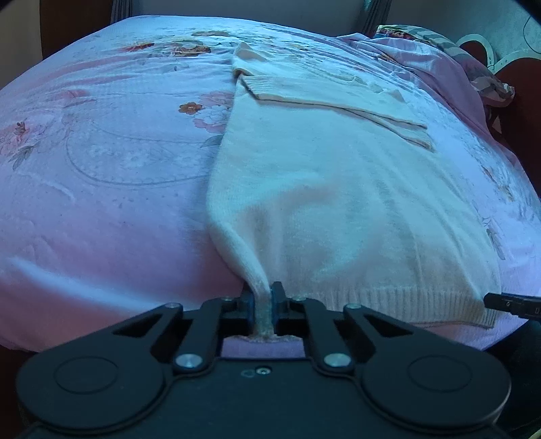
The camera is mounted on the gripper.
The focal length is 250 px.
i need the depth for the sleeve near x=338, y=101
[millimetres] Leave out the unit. 354
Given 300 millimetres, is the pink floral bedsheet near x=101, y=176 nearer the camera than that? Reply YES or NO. YES
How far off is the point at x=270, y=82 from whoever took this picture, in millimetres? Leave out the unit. 348
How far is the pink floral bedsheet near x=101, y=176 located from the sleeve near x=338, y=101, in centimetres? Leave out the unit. 34.9
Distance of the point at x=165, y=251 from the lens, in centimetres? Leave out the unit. 15.8
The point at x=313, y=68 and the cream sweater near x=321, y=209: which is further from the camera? point at x=313, y=68
